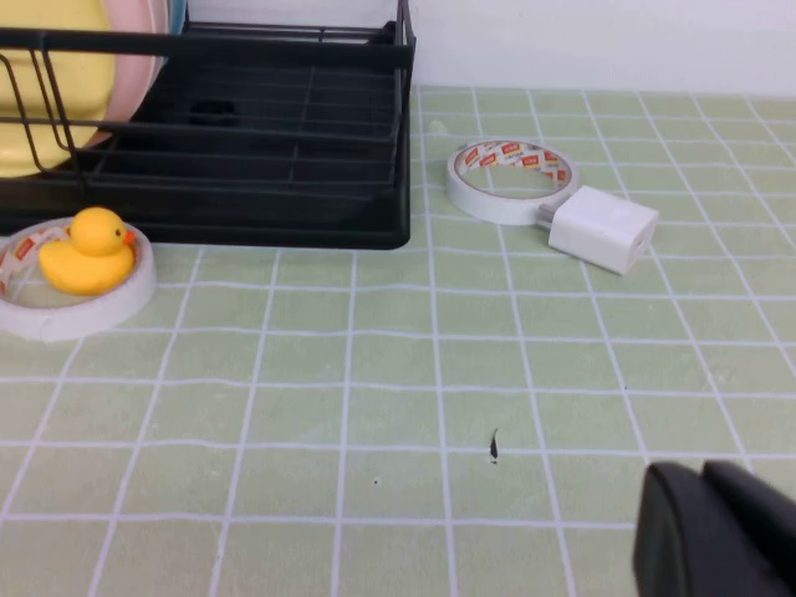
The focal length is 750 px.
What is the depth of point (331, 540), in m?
0.333
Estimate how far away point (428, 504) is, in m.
0.350
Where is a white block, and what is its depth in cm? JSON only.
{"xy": [603, 229], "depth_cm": 48.0}
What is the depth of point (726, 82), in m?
0.707
